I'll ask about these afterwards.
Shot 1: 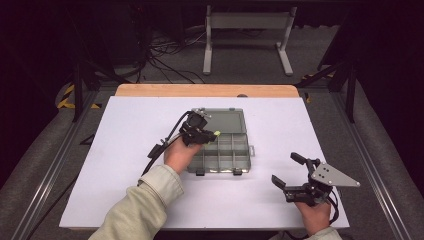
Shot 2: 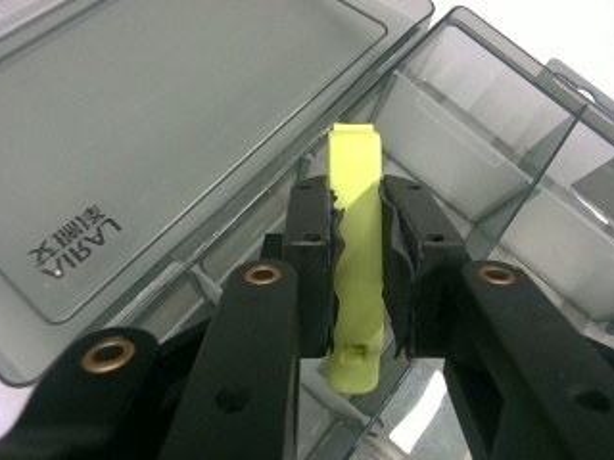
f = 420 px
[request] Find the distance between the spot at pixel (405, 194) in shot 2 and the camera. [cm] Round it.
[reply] 9 cm.
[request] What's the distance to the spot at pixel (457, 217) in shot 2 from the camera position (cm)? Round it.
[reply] 17 cm.
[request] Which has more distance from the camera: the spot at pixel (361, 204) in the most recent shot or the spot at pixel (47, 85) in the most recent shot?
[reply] The spot at pixel (47, 85) in the most recent shot.
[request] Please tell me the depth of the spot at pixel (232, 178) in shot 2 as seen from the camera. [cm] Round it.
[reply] 16 cm.
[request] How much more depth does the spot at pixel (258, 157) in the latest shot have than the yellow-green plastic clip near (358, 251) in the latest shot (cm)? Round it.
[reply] 7 cm.
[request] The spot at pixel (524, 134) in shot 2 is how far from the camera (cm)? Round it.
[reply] 18 cm.
